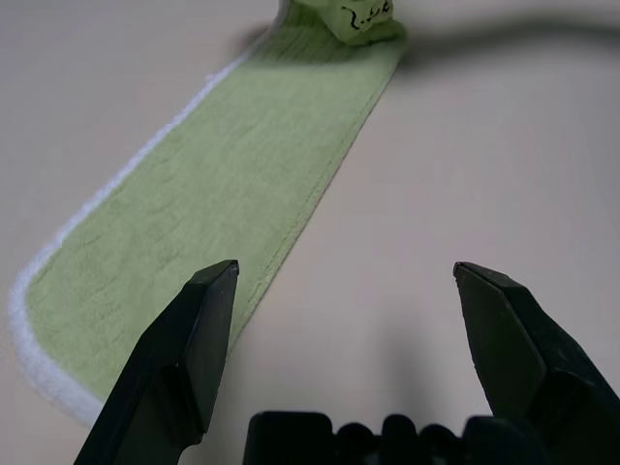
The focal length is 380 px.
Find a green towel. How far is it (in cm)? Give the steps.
Pixel: (233, 179)
Edges: (45, 395), (376, 43)
Size in pixels = sqrt((376 - 45)^2 + (395 - 43)^2) = 483 px
Physical size: about 32.3 cm
Depth = focal length * physical size / size in pixels = 380 * 32.3 / 483 = 25.4 cm
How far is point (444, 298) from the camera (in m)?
0.185
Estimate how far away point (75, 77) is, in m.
0.344
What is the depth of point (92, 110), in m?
0.309
